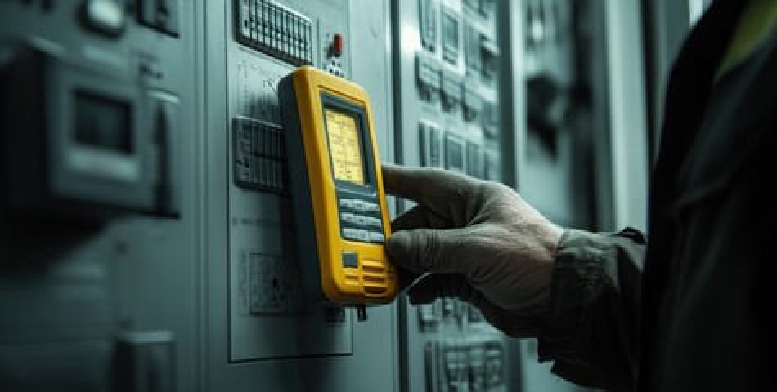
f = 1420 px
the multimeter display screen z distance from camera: 111 centimetres
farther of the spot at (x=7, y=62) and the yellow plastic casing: The yellow plastic casing
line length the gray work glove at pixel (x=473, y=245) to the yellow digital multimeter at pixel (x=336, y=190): 14 centimetres
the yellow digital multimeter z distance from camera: 106 centimetres
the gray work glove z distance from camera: 113 centimetres
